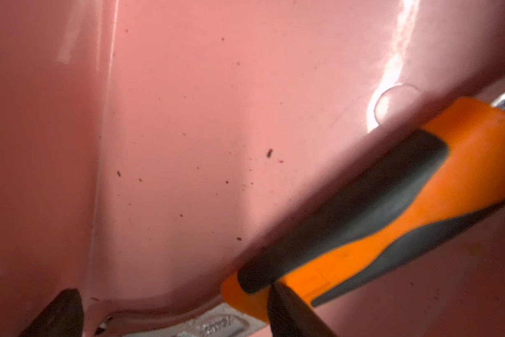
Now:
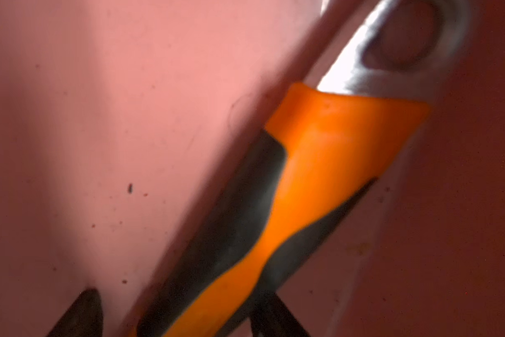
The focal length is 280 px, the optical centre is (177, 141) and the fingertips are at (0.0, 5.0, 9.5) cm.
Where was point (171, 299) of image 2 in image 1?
[286, 255]
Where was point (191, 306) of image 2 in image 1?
[306, 265]
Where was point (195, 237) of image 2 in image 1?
[321, 208]
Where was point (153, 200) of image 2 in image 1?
[286, 168]
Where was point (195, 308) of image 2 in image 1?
[308, 268]
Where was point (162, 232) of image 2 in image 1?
[286, 198]
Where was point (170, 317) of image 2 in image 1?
[280, 270]
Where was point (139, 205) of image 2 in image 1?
[272, 170]
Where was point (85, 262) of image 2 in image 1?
[210, 213]
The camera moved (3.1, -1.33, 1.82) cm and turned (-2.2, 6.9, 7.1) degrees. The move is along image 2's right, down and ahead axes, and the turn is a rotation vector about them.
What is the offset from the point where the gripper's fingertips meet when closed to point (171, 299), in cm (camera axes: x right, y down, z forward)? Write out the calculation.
Match in image 1: (286, 255)
Lens distortion: small
With the camera's turn undone = (286, 255) rotated by (2.2, -6.9, -7.1) degrees = (259, 227)
Parallax in x = 259 − 171 = 88 px
Pixels from centre = 259 − 177 = 82 px
Depth = (focal length × move right − pixels from centre × move ahead) ÷ parallax = (280 × 3.1 − 82 × 1.82) ÷ 88 = (868 − 149.24) ÷ 88 = 718.76 ÷ 88 = 8.2 cm
Right of the camera ≈ -0.2 cm
Down from the camera ≈ 4.3 cm
From the fingertips = (right, down, depth) − fingertips = (-0.2, 4.3, 8.2) − (0.0, 5.0, 9.5) = (-0.2, -0.7, -1.3) cm
Between the fingers? maybe
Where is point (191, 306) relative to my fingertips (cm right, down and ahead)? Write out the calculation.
Match in image 1: (306, 265)
Lens distortion: small
With the camera's turn undone = (306, 265) rotated by (2.2, -6.9, -7.1) degrees = (278, 233)
Parallax in x = 278 − 191 = 87 px
Pixels from centre = 278 − 177 = 101 px
Depth = (focal length × move right − pixels from centre × move ahead) ÷ parallax = (280 × 3.1 − 101 × 1.82) ÷ 87 = (868 − 183.82) ÷ 87 = 684.18 ÷ 87 = 7.9 cm
Right of the camera ≈ 0.4 cm
Down from the camera ≈ 4.3 cm
From the fingertips = (right, down, depth) − fingertips = (0.4, 4.3, 7.9) − (0.0, 5.0, 9.5) = (0.4, -0.7, -1.6) cm
Between the fingers? maybe
